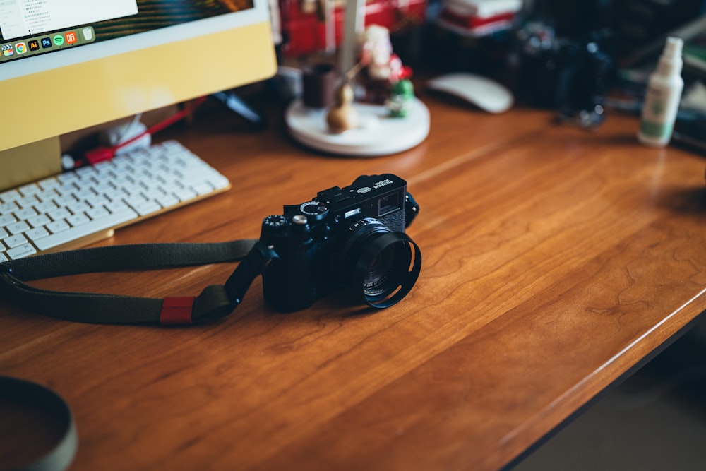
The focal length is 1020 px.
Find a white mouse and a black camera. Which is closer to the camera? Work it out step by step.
White mouse: at (475, 90), depth ≈ 109.4 cm
Black camera: at (343, 246), depth ≈ 77.3 cm
Comparison: 77.3 < 109.4
Closer: black camera
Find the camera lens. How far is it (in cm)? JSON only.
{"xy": [380, 262], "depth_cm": 79.8}
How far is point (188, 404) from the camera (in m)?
0.717
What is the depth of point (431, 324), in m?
0.779
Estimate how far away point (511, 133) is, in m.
1.034
